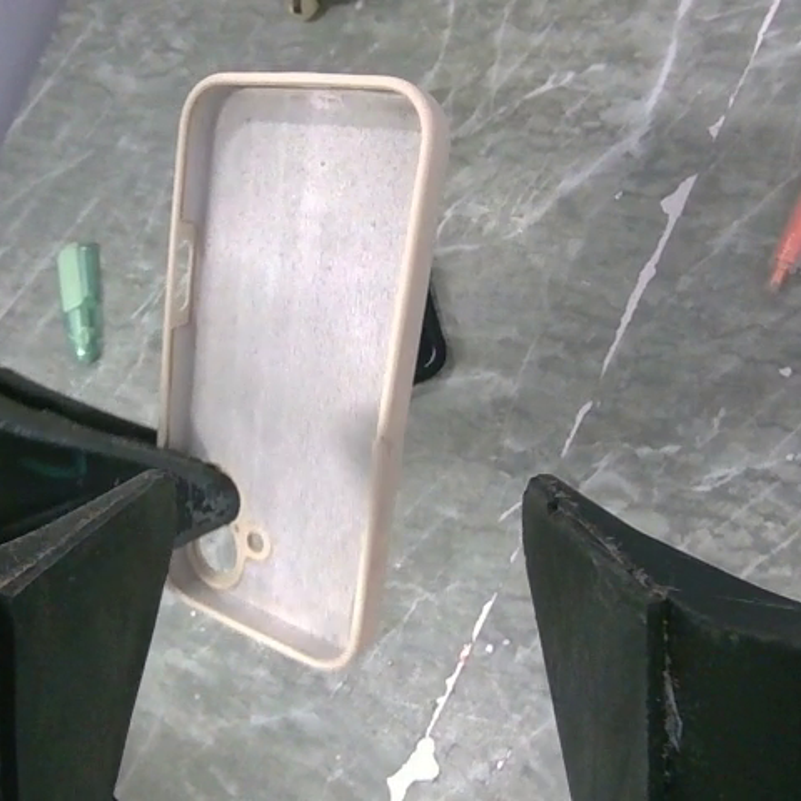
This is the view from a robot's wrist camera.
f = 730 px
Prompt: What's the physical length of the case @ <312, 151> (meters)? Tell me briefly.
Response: Estimated 0.150 m.

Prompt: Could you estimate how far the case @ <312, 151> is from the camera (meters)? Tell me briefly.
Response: It's roughly 0.182 m from the lens.

